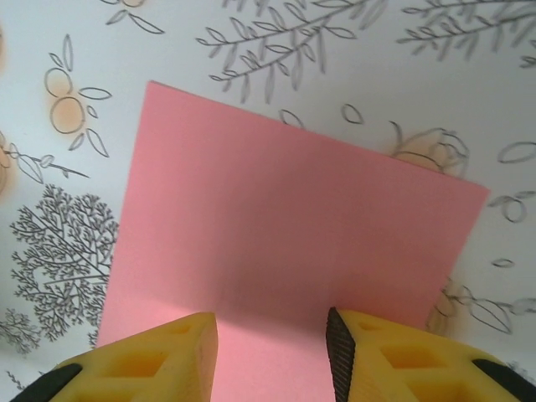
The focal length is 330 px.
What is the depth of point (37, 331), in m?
0.122
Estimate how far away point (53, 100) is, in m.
0.102
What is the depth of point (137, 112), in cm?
9.6
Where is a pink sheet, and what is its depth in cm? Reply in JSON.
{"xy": [285, 210], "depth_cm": 9.2}
